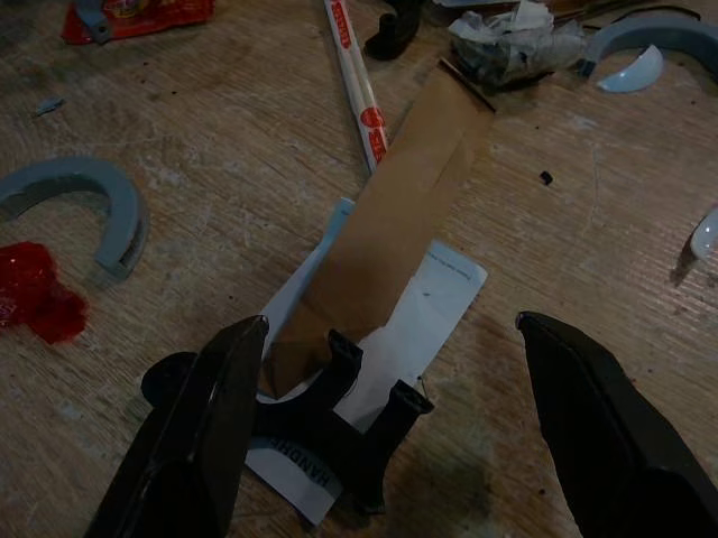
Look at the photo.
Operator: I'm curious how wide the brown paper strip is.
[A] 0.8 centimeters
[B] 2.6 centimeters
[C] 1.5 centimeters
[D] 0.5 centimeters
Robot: B
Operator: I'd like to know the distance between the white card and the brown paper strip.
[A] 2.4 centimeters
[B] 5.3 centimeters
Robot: A
